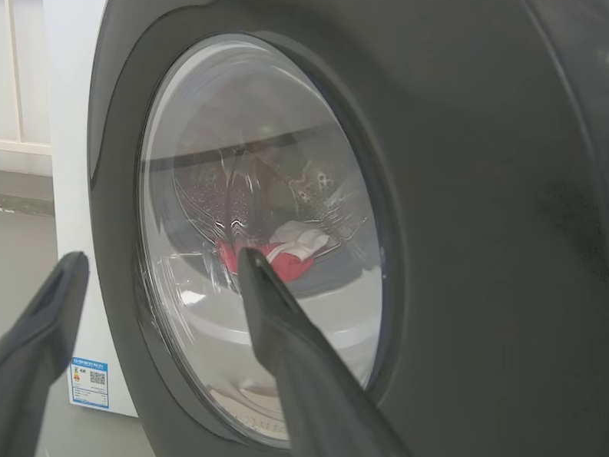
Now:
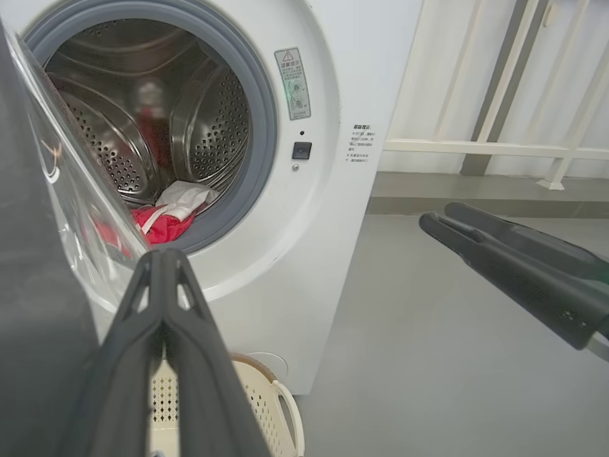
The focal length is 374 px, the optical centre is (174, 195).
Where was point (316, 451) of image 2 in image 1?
out of view
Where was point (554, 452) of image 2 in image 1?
out of view
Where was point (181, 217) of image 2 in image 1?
[305, 258]
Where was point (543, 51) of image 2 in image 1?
out of view
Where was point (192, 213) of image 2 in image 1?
[315, 255]
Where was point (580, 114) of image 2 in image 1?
out of view
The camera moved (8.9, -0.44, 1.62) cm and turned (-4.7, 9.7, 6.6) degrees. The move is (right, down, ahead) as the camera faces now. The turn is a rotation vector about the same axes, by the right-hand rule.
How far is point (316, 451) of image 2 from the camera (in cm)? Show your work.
In image 1: out of view, so can't triangulate
Estimated depth: about 57.0 cm
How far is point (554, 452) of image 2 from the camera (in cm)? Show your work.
In image 1: out of view, so can't triangulate
Estimated depth: about 55.5 cm
